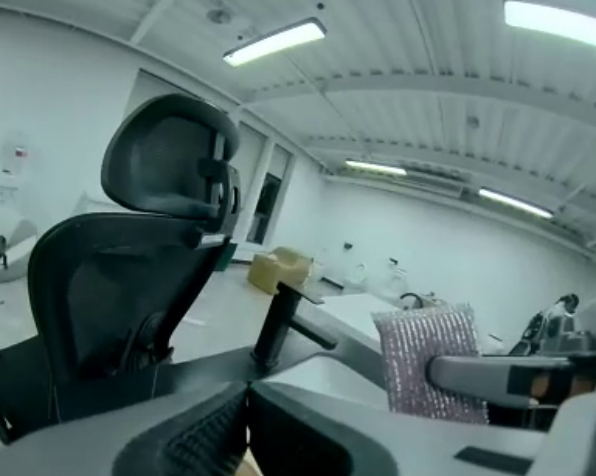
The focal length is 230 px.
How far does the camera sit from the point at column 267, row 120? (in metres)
4.05 m.
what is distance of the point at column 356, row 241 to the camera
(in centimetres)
521 cm.
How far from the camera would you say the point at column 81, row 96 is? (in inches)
73 in.
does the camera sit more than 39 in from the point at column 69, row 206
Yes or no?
Yes.
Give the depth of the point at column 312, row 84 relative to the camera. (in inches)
108 in.
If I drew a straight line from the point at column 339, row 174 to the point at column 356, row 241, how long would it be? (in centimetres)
163 cm.
